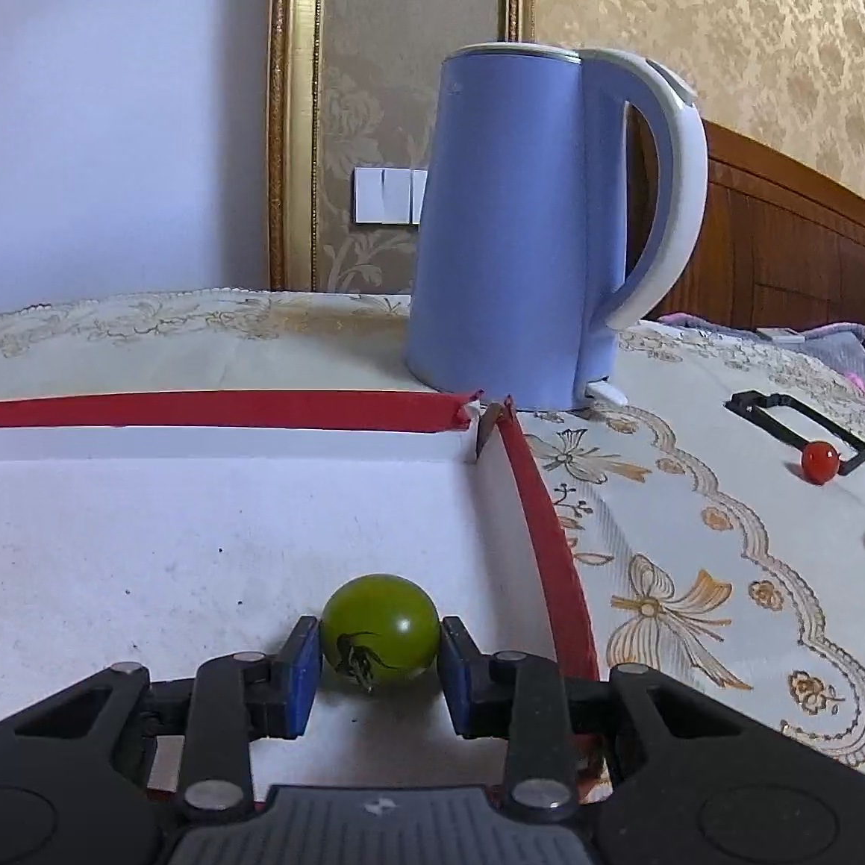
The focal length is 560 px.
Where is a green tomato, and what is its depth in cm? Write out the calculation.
Location: (380, 629)
Edges: (369, 575), (390, 685)
Span in the image = sqrt((390 - 369)^2 + (685 - 575)^2) = 112 px
Real span ≈ 2.7 cm
Depth = focal length * real span / span in the image = 560 * 2.7 / 112 = 13.5 cm
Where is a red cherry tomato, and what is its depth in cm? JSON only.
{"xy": [820, 461], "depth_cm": 26.5}
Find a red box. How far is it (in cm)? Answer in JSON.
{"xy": [542, 516], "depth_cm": 18.4}
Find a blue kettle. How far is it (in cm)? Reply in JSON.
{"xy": [542, 225], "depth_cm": 27.3}
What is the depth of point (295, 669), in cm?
10.2
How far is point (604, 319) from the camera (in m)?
0.289
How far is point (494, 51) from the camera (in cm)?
23.4
